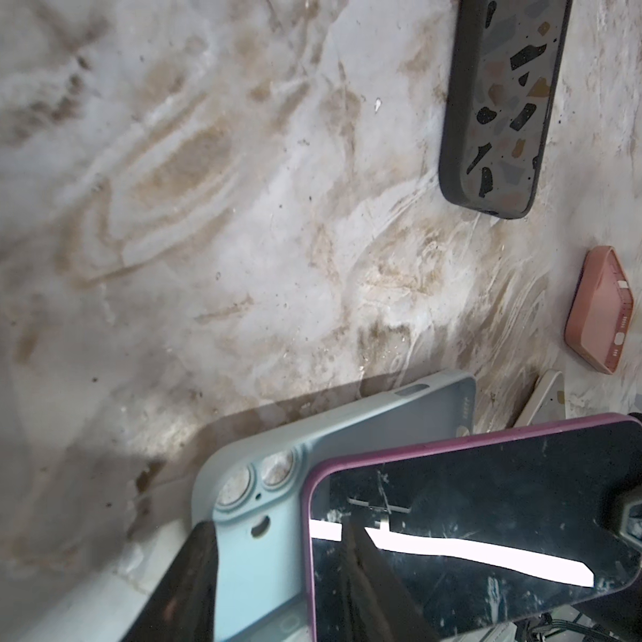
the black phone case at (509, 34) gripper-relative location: right: 3.7 in, up: 4.9 in, forward: 4.7 in
